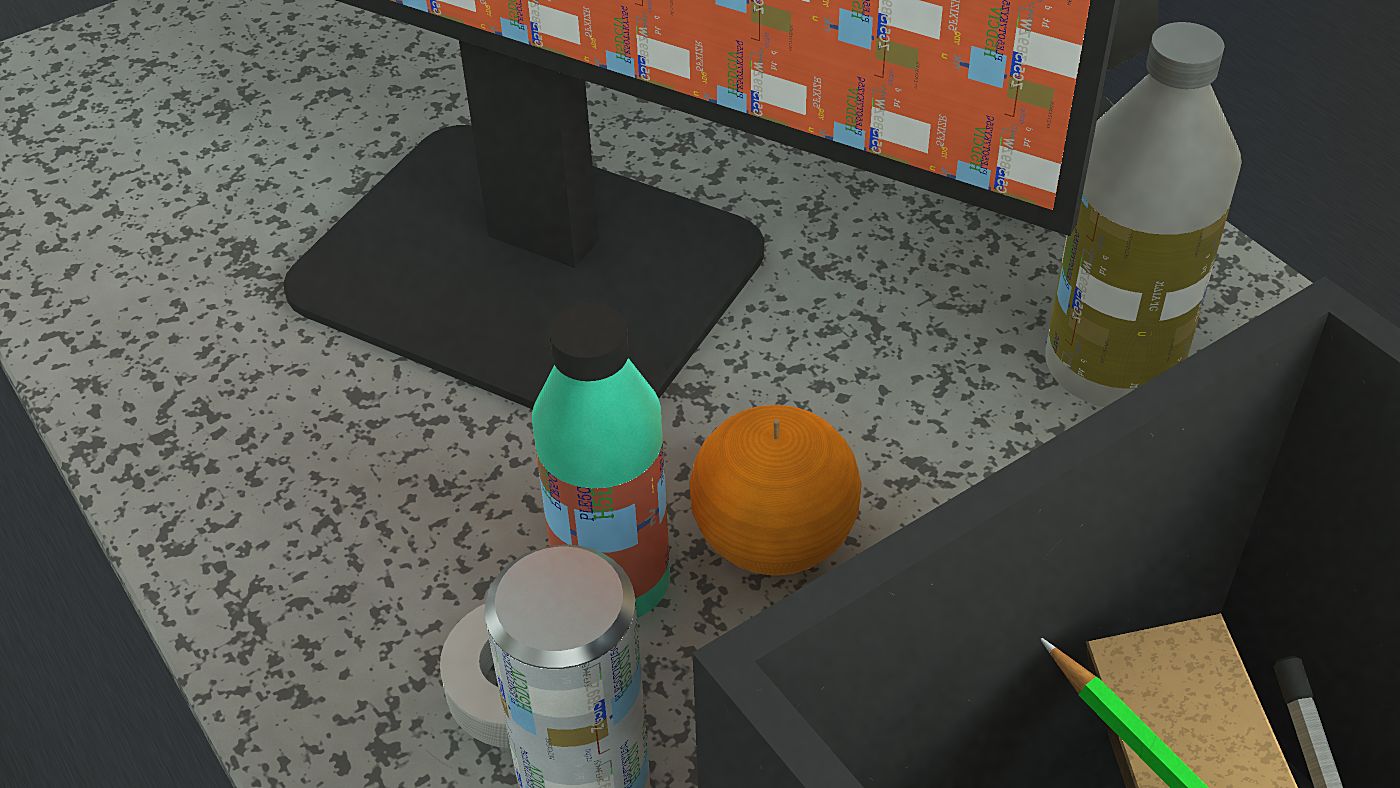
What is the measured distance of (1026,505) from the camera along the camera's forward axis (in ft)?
1.642

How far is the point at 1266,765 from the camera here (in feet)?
1.681

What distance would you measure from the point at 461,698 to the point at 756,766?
0.258m

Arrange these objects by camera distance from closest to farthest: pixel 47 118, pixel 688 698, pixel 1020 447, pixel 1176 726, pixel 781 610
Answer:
pixel 781 610, pixel 1176 726, pixel 688 698, pixel 1020 447, pixel 47 118

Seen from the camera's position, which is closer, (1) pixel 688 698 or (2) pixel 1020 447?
(1) pixel 688 698

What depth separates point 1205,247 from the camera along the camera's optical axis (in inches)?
29.35

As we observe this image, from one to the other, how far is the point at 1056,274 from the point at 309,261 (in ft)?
1.310

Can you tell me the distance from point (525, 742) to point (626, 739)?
0.038 metres

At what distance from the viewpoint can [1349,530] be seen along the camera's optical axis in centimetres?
58.6

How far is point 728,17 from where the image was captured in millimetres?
697

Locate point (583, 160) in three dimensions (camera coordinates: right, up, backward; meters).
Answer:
(-0.059, 0.119, -0.844)

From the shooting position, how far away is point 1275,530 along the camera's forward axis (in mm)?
620

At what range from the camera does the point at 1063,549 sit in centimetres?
53.7

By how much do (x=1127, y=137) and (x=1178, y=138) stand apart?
2.2 centimetres

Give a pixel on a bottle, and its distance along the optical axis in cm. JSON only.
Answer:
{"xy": [603, 450], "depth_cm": 65.2}

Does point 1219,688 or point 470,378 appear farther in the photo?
point 470,378

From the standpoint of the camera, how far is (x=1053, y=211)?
682mm

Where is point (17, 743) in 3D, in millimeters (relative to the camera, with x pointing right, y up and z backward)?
(-658, -337, -1594)
